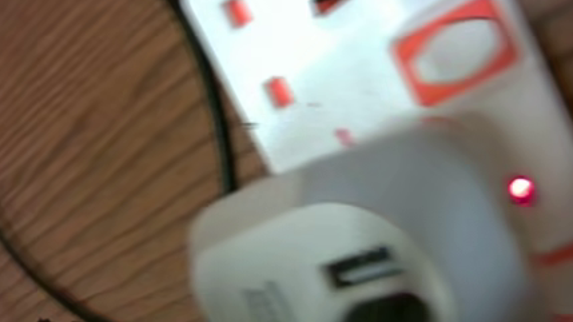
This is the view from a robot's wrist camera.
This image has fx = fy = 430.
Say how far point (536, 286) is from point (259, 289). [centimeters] ~4.7 centimeters
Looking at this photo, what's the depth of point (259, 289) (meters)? ~0.081 meters
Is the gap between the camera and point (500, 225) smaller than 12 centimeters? yes
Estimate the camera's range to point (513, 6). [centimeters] ~8.9 centimeters
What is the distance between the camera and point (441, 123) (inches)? ~3.3 inches
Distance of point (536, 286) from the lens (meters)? ~0.065 meters
